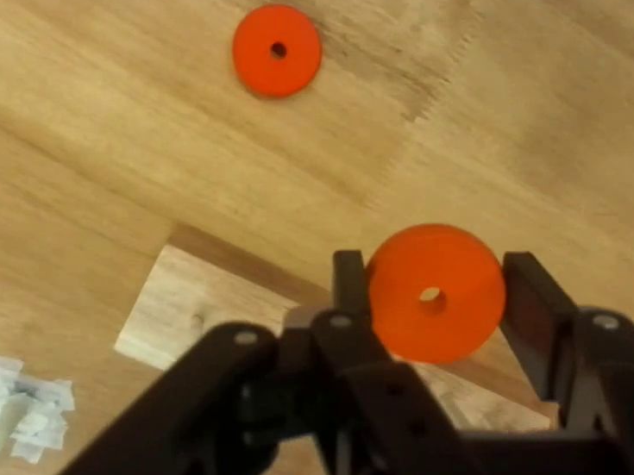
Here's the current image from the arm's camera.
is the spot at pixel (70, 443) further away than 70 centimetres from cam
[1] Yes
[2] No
[2] No
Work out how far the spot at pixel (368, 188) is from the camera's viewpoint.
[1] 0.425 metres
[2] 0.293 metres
[2] 0.293 metres
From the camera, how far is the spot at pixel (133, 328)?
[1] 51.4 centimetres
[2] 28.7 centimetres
[2] 28.7 centimetres
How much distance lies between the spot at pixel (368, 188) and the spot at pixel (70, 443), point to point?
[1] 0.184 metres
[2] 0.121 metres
[1] 0.184 metres
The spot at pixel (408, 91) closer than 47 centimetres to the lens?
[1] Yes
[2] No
[1] Yes
